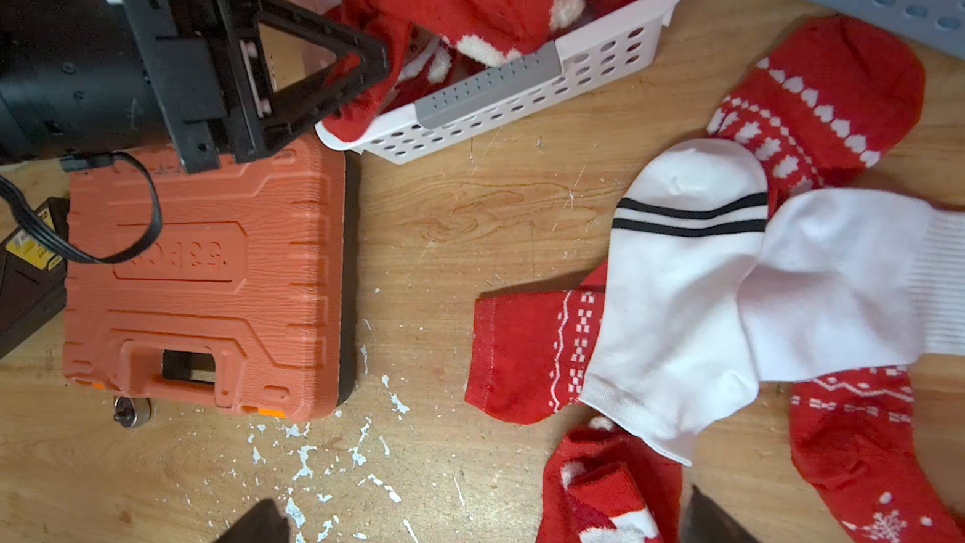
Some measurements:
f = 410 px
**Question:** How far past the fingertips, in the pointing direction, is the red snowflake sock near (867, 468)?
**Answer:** roughly 7.7 centimeters

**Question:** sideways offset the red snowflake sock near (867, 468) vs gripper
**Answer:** right 18.0 centimeters

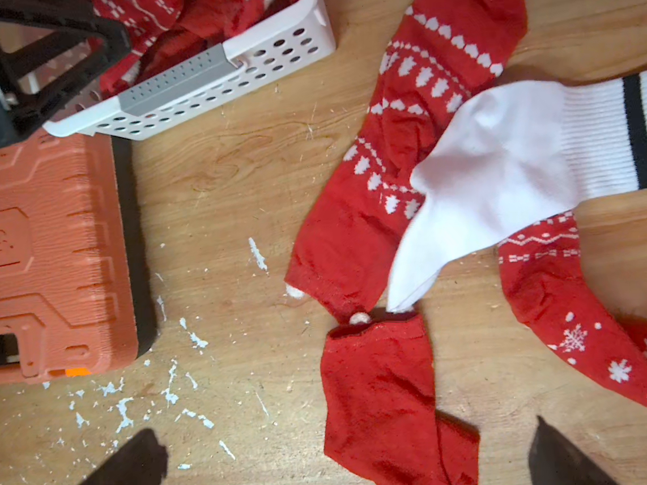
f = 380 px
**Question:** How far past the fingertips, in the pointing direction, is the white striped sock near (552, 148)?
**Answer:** roughly 18.2 centimeters

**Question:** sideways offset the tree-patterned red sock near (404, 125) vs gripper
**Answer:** right 3.8 centimeters

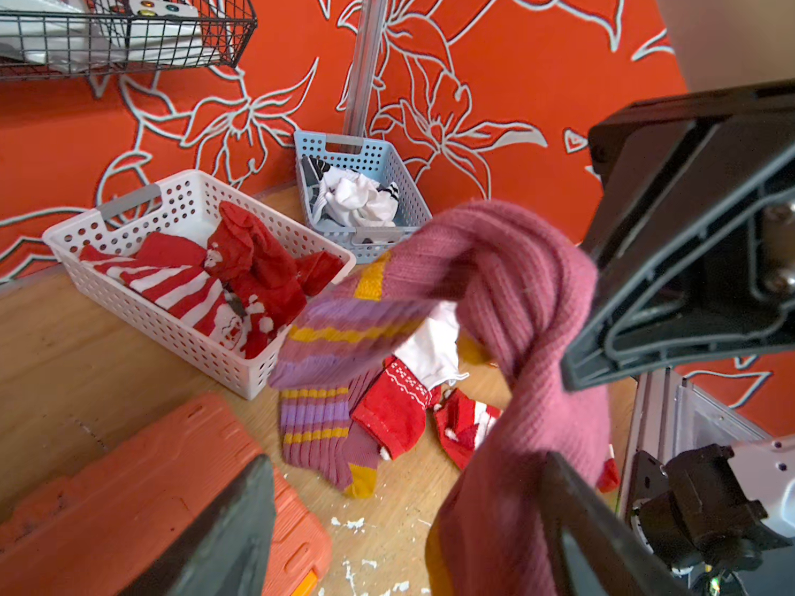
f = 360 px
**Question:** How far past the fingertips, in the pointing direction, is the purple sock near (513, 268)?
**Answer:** roughly 1.8 centimeters

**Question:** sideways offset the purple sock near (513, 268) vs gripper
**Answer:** right 2.7 centimeters

